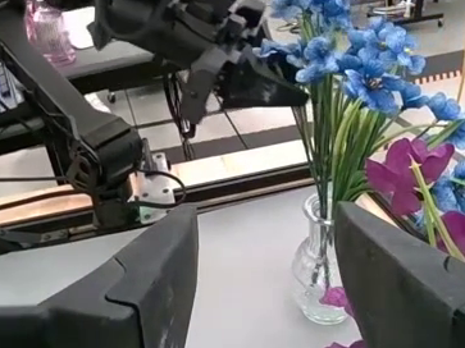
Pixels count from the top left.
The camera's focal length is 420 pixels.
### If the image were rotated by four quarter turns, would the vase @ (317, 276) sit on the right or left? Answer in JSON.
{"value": "right"}

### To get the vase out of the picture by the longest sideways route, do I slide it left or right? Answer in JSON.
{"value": "left"}

